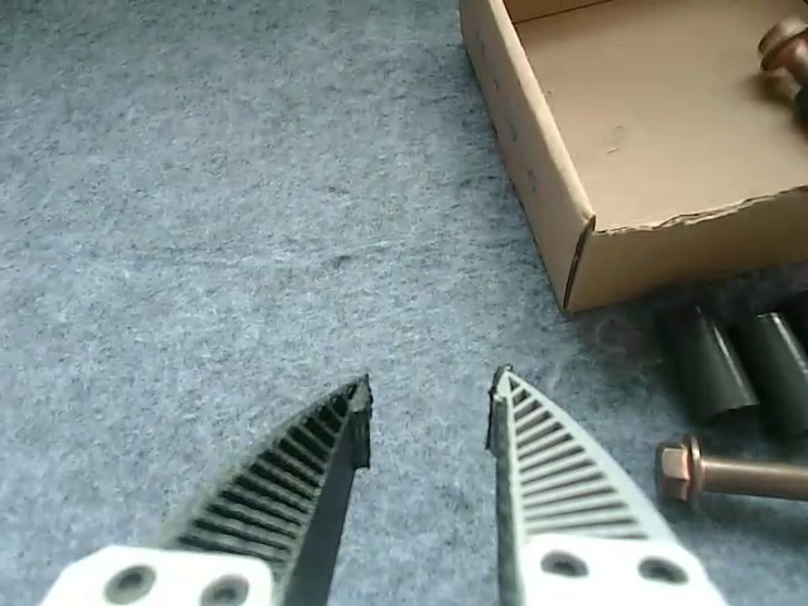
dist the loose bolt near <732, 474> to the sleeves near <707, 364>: 1.2 in
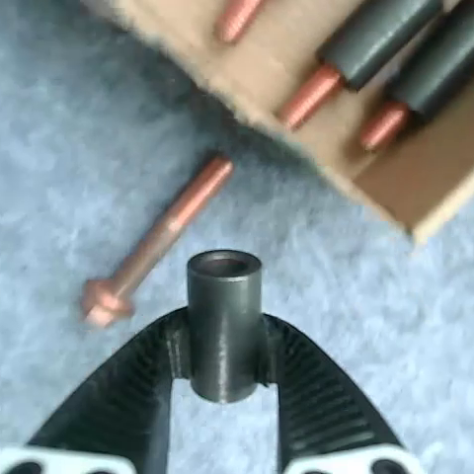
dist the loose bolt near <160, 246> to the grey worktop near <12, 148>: 2.3 in
